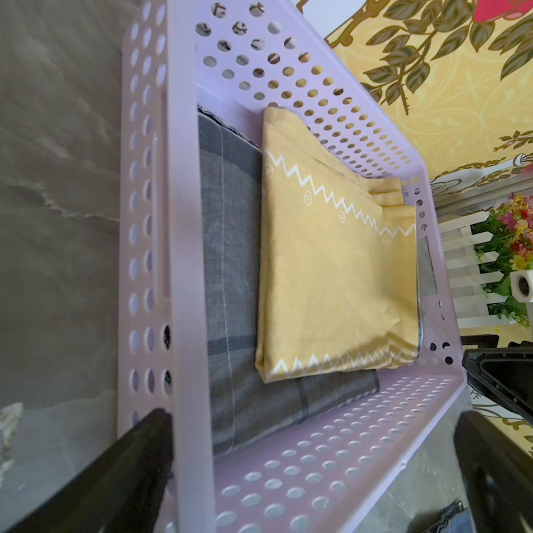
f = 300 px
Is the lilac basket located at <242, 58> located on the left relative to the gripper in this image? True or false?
true
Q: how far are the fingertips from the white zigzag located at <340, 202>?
22.5 cm
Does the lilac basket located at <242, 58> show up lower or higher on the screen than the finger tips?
higher
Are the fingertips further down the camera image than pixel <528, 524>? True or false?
false
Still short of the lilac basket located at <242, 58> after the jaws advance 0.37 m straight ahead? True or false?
false
